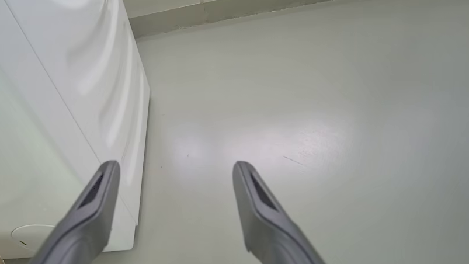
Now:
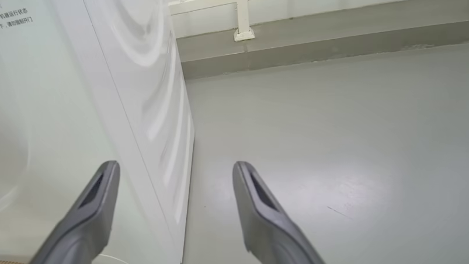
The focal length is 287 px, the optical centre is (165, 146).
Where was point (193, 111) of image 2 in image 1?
[149, 70]
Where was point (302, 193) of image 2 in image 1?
[259, 146]
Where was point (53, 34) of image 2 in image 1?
out of view
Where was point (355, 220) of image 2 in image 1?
[311, 168]
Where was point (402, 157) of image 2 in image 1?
[357, 103]
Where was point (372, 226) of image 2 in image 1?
[327, 173]
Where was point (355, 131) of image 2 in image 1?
[312, 79]
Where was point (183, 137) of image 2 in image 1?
[134, 95]
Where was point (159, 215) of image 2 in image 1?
hidden
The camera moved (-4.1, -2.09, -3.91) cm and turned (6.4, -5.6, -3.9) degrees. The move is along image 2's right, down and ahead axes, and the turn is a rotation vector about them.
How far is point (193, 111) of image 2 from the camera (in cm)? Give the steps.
Match in image 1: (149, 70)
Lens distortion: small
Without the rotation = (149, 70) rotated by (-6.4, 5.6, 3.9) degrees = (181, 104)
Disparity in x = 181 - 193 = -12 px
Pixels from centre = 181 - 165 = 16 px
Depth = (focal length * move right - pixels from centre * move ahead) / disparity = (287 * (-4.1) - 16 * (-3.91)) / (-12) = (-1176.7 - (-62.56)) / (-12) = -1114.14 / (-12) = 92.8 cm
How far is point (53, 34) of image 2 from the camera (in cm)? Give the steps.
Match in image 1: out of view, so can't triangulate
Depth: about 22.0 cm
